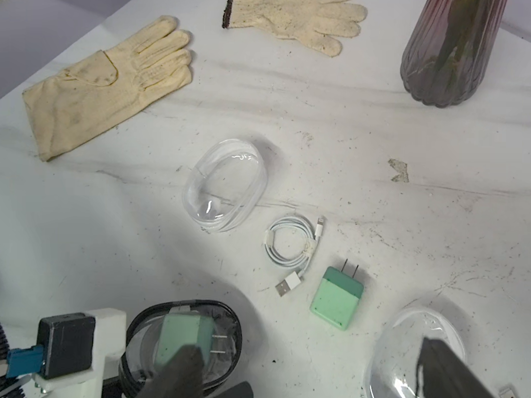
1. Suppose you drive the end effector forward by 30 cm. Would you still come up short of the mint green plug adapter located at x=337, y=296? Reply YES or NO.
NO
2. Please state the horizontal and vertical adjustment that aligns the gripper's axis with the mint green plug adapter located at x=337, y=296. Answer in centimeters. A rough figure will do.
3 cm to the right, 17 cm down
